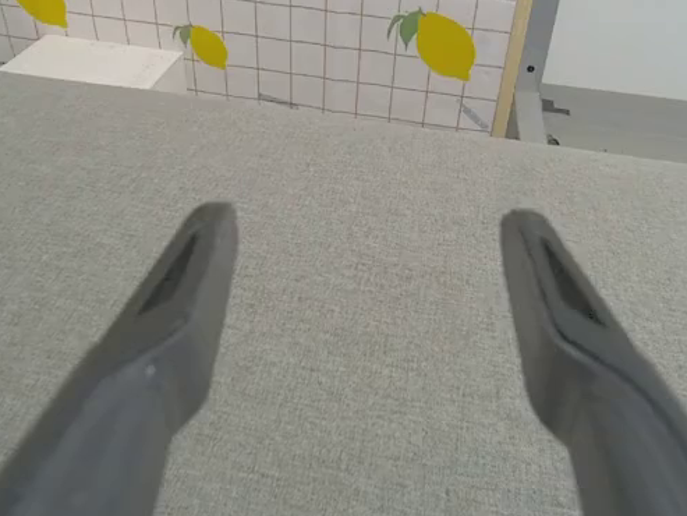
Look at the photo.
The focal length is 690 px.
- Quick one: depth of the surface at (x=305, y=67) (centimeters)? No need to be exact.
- about 96 centimetres
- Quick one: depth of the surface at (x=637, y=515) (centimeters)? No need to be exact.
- about 7 centimetres
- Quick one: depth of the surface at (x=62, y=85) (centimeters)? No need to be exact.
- about 44 centimetres
